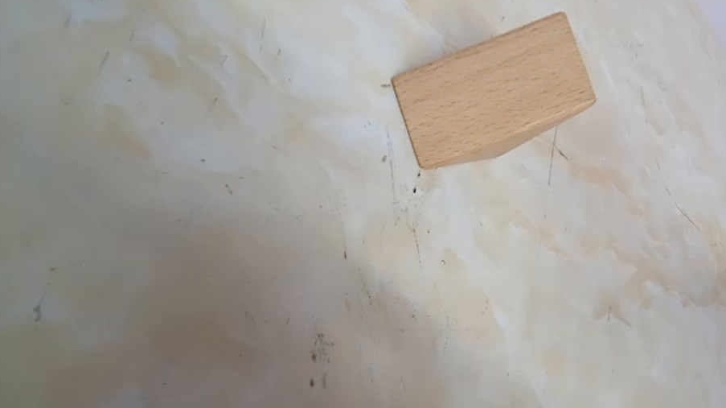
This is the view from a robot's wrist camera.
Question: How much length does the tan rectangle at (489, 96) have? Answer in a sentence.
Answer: I'd put the tan rectangle at (489, 96) at 5.6cm.

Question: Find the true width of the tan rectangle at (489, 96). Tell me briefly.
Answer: Around 3.1cm, I'd say.

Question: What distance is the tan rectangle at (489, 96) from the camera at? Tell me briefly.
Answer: Around 16.2cm.

